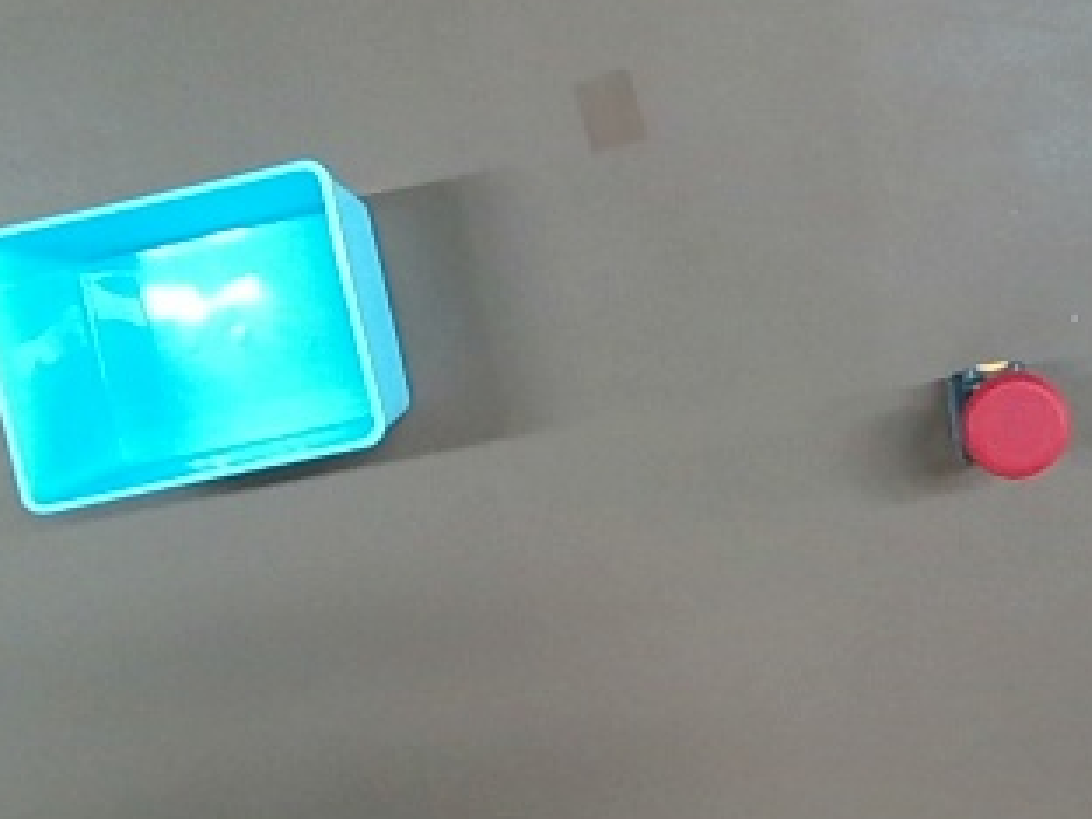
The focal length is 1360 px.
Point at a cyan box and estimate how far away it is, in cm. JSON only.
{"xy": [379, 323], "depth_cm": 54.3}
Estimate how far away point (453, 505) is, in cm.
57.9
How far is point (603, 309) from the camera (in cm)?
57.0
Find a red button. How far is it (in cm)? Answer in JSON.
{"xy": [1006, 428], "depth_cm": 49.2}
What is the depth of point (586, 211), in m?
0.57
